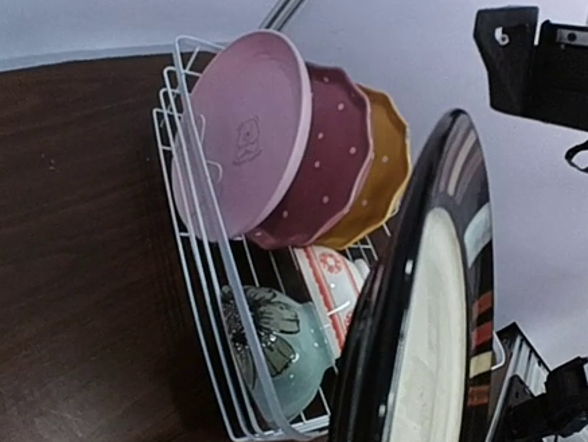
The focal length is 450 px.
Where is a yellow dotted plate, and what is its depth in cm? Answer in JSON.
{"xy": [376, 205], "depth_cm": 44.1}
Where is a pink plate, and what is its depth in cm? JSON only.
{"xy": [324, 189], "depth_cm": 40.2}
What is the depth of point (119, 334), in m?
0.33
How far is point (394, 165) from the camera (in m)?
0.43
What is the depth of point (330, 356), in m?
0.34
